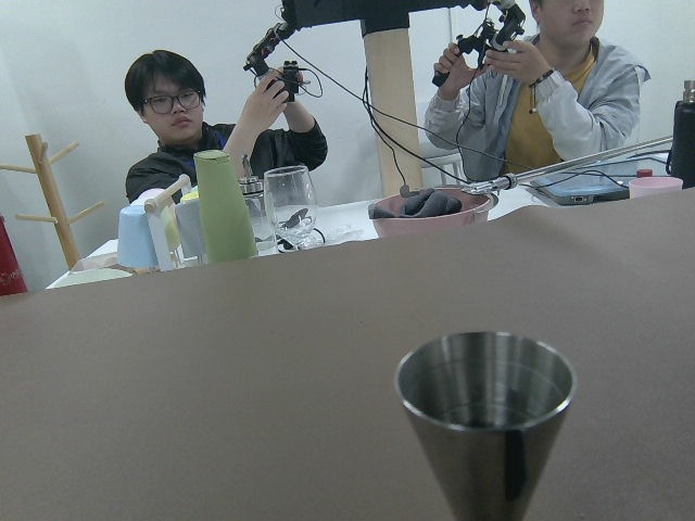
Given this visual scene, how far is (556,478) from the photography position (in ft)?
0.82

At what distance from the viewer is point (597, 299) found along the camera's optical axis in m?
0.42

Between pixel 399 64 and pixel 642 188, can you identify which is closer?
pixel 642 188

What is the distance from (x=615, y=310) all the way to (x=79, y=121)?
2482 millimetres

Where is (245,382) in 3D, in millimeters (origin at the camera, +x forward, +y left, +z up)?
(373, 75, -88)

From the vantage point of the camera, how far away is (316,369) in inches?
14.78

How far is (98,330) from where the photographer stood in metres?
0.50

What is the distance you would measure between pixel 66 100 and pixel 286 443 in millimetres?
2464

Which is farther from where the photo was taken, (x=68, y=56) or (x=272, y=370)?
(x=68, y=56)

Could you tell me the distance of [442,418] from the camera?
15.7 centimetres

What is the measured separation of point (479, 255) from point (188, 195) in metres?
0.50

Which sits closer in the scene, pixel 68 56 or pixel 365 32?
pixel 365 32

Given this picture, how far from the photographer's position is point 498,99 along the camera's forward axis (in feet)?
5.07

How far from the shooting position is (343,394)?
341 mm

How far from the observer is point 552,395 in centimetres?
13.9

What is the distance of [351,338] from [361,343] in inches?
0.57

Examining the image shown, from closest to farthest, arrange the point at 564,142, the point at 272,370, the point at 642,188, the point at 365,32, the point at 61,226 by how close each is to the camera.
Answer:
the point at 272,370 → the point at 642,188 → the point at 61,226 → the point at 365,32 → the point at 564,142

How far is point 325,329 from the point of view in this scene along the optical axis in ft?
1.43

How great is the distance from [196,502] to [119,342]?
0.802 ft

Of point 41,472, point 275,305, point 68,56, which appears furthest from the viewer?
point 68,56

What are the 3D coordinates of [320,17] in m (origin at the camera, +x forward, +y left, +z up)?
(1.113, 0.060, 0.542)

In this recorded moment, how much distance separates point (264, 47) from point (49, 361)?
3.425 feet

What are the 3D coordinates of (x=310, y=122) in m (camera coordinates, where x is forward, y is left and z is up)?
(1.394, 0.105, 0.390)
